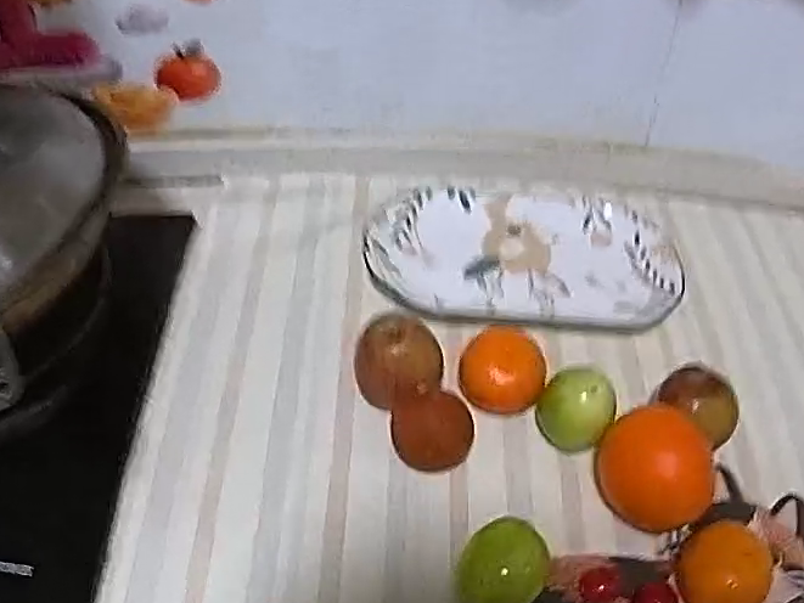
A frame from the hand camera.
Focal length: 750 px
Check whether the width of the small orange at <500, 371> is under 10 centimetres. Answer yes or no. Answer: yes
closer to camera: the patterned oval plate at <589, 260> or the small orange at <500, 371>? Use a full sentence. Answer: When the patterned oval plate at <589, 260> and the small orange at <500, 371> are compared by distance to the camera, the closer is the small orange.
